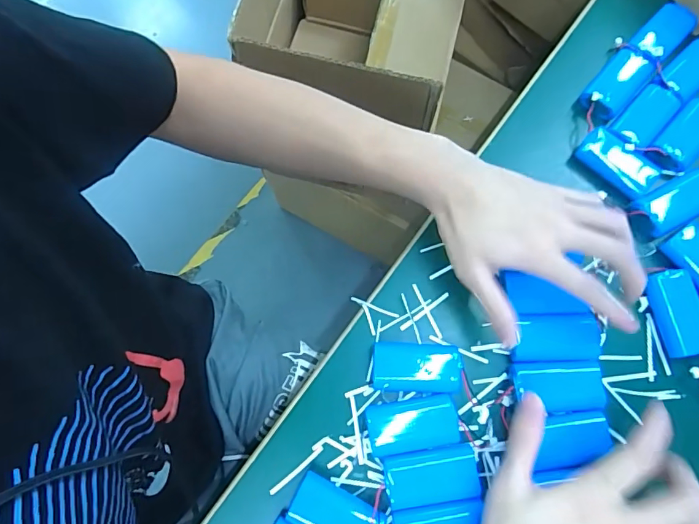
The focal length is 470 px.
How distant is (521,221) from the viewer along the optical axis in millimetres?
341

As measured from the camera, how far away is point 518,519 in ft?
0.951

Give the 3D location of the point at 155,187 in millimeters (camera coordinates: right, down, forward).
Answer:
(-455, -175, 1095)

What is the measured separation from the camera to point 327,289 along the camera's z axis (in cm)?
105.5

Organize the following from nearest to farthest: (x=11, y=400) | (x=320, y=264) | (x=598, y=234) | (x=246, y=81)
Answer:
(x=11, y=400)
(x=598, y=234)
(x=246, y=81)
(x=320, y=264)

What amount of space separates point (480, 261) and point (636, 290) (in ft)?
0.376

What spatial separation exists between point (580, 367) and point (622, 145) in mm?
199

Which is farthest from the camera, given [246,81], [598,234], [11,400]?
[246,81]

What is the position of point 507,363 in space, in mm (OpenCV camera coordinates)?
(128, 82, 379)

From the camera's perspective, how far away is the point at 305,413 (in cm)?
37.4

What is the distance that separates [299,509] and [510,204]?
272 mm

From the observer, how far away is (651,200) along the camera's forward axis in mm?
401

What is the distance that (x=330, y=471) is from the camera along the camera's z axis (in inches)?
14.12

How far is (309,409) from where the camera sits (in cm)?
37.5

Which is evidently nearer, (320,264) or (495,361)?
(495,361)

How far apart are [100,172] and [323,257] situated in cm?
77.6

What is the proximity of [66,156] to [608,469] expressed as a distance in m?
0.398

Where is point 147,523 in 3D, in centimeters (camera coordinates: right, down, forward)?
(-20.2, 26.1, 46.6)

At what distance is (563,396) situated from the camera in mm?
360

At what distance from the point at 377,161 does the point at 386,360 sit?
0.155m

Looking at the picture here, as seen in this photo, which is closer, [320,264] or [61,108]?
[61,108]

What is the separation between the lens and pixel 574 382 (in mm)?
362
